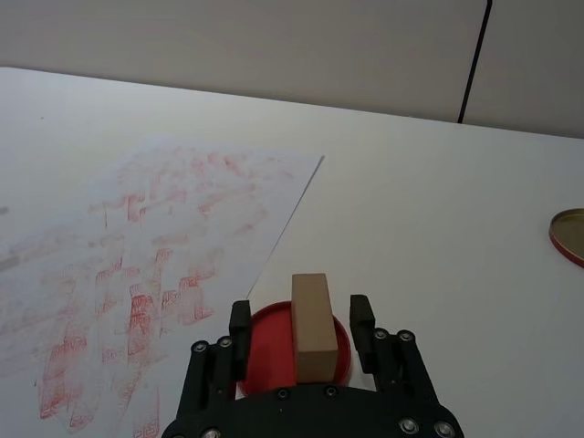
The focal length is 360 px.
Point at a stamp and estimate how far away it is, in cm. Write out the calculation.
Pixel: (313, 325)
Edges: (293, 329), (334, 326)
Apparent size = sqrt((334 - 293)^2 + (329 - 326)^2) = 41 px
Physical size: about 1.8 cm
Distance from the camera = focal length * physical size / apparent size = 360 * 1.8 / 41 = 15.8 cm
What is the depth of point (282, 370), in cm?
18.9
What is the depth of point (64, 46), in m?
0.569
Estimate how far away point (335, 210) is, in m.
0.295
